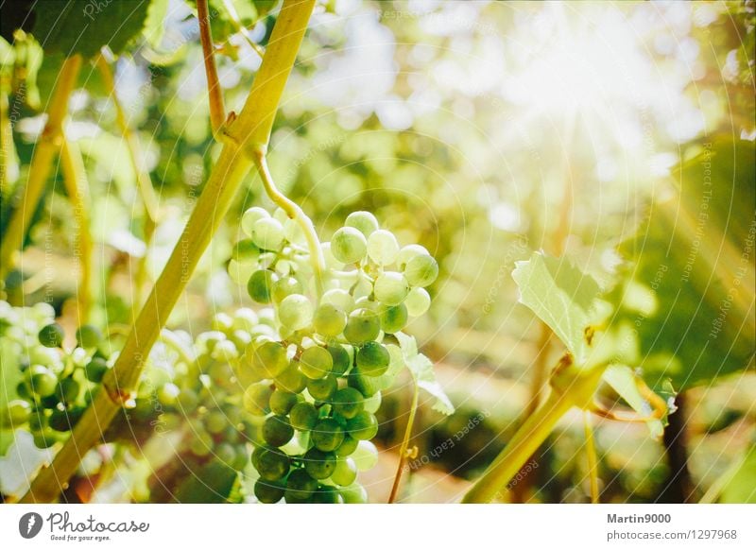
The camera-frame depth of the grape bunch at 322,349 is 327 mm.
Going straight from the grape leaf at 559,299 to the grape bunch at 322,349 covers 115 mm.
